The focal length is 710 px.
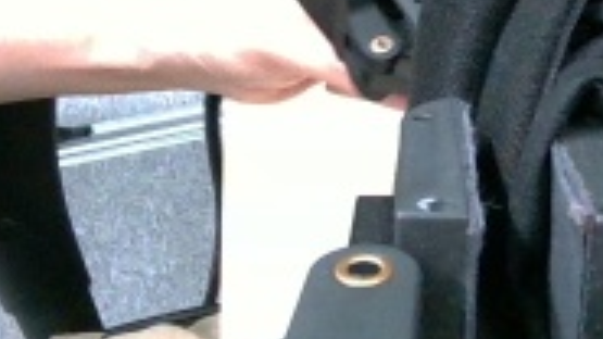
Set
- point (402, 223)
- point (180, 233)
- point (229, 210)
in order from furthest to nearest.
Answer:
point (180, 233) > point (229, 210) > point (402, 223)

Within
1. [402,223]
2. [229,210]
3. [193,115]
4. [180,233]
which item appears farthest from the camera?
[193,115]

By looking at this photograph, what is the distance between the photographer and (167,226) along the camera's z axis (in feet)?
4.17

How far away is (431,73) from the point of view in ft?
0.38

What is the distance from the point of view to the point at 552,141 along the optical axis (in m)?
0.09

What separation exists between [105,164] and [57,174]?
2.962 feet

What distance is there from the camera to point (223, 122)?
40.8 cm

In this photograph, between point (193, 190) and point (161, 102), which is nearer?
point (193, 190)

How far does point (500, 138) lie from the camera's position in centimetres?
9.8

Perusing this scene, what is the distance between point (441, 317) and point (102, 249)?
4.110 feet

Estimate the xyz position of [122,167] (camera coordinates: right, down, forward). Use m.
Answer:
(-0.322, -0.007, 1.389)

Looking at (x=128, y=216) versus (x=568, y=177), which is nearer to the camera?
(x=568, y=177)

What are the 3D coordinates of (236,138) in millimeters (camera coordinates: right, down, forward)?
(-34, -17, 395)

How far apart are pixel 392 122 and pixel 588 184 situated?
299mm

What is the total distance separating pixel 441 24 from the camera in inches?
4.50

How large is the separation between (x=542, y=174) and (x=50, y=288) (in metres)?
0.53

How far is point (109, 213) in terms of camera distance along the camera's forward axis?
4.345ft

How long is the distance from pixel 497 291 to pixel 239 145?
0.30 metres

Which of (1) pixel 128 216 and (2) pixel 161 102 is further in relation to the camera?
(2) pixel 161 102

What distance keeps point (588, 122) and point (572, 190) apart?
0.02 meters

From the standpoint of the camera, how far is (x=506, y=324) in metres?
0.09

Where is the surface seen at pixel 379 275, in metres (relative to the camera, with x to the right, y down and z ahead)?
(0.008, 0.010, 0.071)

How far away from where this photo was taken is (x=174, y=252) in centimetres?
123.3
